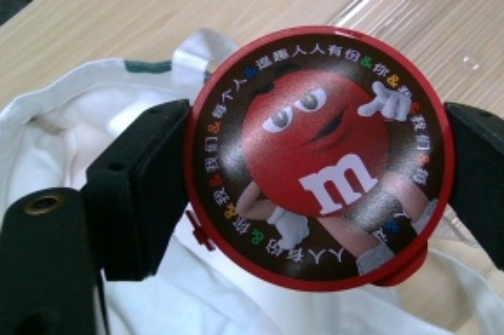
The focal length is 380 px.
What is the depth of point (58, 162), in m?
0.28
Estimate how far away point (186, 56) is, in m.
0.24
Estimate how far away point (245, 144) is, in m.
0.08
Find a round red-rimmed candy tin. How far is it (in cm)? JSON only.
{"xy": [318, 164], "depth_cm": 7.9}
